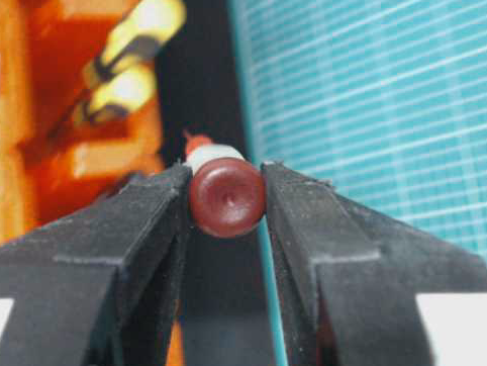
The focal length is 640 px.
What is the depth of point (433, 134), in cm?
44.4
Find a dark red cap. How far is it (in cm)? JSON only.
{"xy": [227, 186], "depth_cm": 14.7}
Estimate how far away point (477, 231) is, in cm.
42.1
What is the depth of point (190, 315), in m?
0.60
